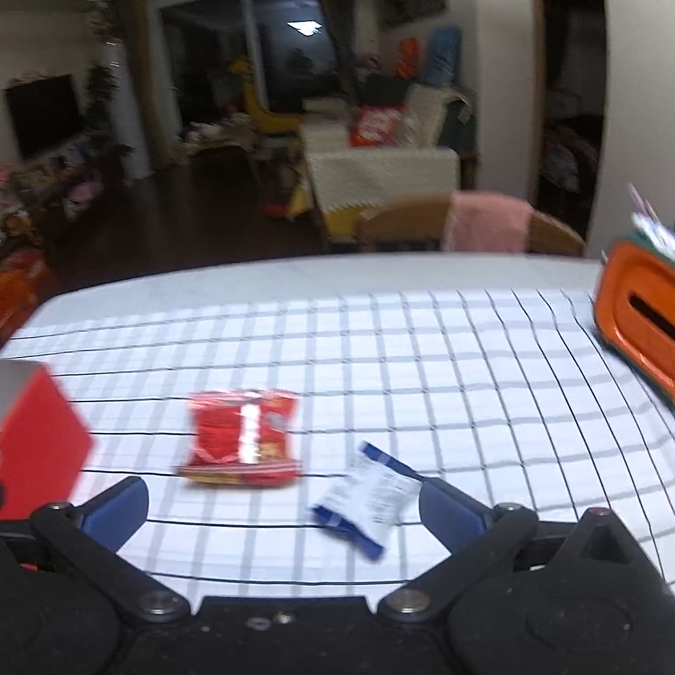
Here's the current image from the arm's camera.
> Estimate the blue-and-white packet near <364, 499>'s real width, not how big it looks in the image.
Roughly 5.6 centimeters.
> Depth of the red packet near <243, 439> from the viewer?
I'd say 33.1 centimeters.
